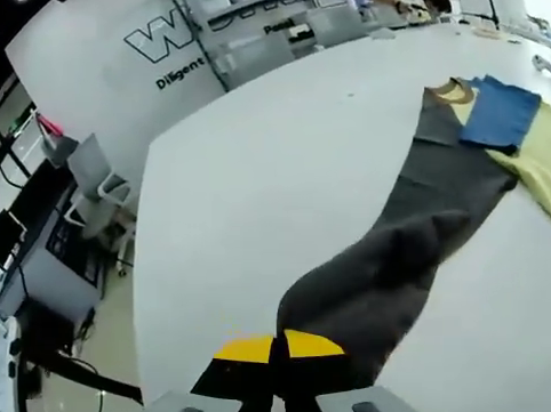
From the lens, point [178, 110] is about 226.4 centimeters away.
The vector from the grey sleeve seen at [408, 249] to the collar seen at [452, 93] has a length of 35.6 centimeters.
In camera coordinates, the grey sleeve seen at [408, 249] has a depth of 16.9 centimeters.
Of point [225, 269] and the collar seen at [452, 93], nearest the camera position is point [225, 269].
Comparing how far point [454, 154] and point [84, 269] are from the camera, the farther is point [84, 269].
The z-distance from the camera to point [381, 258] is 17.1 centimeters.
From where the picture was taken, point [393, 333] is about 13.7 centimeters away.
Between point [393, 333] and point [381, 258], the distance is 5.8 centimeters.
